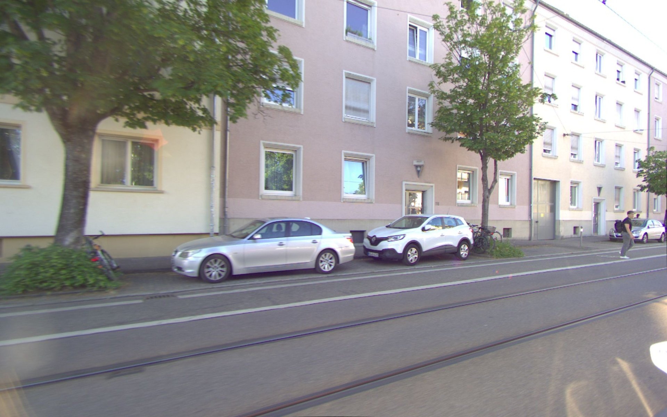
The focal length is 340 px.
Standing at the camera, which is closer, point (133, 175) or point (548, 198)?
point (133, 175)

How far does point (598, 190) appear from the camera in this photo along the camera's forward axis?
998 inches

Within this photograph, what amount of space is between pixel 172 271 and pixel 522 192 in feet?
63.9

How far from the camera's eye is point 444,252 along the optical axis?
515 inches

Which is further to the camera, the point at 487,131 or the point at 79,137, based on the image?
the point at 487,131

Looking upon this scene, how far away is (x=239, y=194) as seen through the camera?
11.8 m

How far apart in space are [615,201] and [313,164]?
27137mm

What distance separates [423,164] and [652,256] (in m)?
9.00

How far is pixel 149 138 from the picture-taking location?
10521 mm

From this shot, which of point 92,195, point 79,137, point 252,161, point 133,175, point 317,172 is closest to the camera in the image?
point 79,137

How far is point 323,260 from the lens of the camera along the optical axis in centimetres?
920

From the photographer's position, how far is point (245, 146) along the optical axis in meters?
11.8

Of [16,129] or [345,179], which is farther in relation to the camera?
[345,179]

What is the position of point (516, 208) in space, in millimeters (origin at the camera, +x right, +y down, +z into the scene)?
(10619, -131, 20101)

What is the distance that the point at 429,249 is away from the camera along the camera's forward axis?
448 inches

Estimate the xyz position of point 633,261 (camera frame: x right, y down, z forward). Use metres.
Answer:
(9.56, 1.54, 10.98)

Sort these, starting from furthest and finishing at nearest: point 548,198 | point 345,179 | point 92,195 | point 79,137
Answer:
point 548,198
point 345,179
point 92,195
point 79,137

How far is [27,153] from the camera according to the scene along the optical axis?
8799 mm

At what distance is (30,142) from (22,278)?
4426 mm

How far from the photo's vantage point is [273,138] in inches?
486

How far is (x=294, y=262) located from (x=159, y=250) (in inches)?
184

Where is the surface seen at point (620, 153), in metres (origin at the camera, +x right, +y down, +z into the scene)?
(22.59, -4.43, 27.17)

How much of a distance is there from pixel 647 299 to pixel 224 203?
35.3 feet
